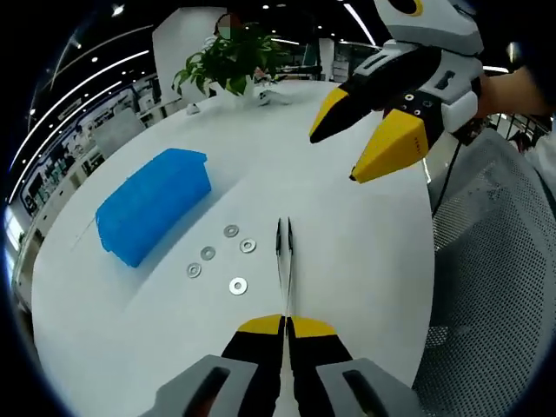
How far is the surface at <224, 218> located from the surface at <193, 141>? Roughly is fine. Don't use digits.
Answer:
thirty-one centimetres
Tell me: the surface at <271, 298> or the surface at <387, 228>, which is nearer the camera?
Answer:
the surface at <271, 298>
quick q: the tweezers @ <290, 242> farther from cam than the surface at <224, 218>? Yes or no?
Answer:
no
